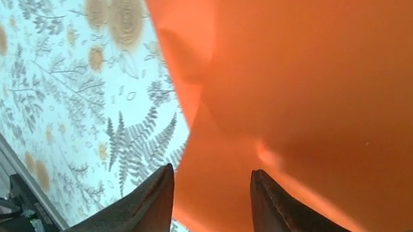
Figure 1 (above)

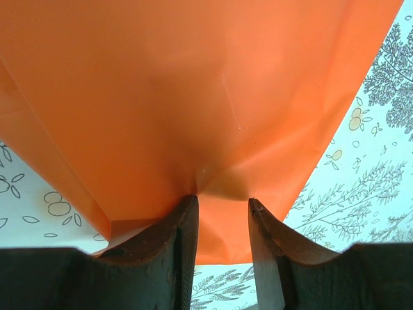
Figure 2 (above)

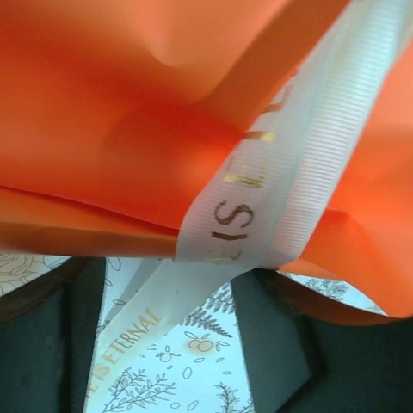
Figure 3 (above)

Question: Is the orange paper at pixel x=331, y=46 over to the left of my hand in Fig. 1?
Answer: no

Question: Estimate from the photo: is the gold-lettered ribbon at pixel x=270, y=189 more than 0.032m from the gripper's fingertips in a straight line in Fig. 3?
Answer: yes

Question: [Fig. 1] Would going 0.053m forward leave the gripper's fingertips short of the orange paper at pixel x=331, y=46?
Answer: no

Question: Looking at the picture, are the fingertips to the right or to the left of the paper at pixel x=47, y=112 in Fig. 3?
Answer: right

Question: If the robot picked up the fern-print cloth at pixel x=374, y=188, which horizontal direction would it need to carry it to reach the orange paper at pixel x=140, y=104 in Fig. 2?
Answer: left

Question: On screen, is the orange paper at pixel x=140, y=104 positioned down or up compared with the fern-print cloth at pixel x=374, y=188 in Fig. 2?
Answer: up

